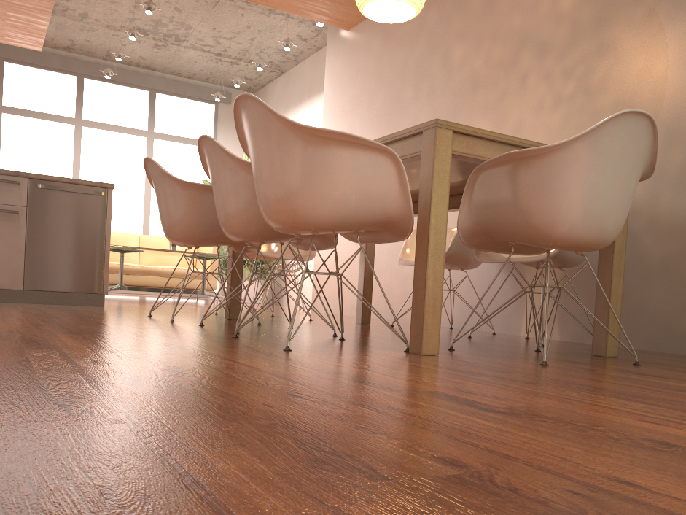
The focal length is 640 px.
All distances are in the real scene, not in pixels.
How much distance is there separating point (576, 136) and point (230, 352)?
51.5 inches

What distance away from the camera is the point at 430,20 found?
5.36 metres

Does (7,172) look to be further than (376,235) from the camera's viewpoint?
Yes

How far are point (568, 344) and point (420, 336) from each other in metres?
1.57

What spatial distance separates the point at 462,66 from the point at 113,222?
6.44 meters

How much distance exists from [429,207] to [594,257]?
6.14 ft

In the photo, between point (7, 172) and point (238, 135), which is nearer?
point (238, 135)

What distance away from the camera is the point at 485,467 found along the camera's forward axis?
0.73 m

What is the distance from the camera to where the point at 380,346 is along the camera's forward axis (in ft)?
8.25

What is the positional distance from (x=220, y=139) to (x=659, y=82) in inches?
314

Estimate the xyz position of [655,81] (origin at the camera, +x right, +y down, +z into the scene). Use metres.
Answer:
(1.65, -0.92, 3.49)

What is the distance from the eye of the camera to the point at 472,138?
2342mm

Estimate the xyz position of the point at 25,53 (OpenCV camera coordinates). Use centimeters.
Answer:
(-435, -278, 913)

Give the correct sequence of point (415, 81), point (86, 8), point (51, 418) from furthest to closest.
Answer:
point (86, 8) > point (415, 81) > point (51, 418)

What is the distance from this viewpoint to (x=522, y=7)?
14.6 feet

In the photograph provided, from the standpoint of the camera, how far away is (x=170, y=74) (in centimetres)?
1012

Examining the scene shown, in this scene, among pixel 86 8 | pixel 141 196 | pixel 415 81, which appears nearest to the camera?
pixel 415 81

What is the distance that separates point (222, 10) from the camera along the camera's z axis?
7.75 m

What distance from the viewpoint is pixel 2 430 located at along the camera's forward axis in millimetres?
772

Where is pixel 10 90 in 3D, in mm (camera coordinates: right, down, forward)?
(-4551, -2276, 9060)

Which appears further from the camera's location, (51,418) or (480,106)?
(480,106)

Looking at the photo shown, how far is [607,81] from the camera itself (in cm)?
376

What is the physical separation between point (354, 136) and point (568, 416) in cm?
125
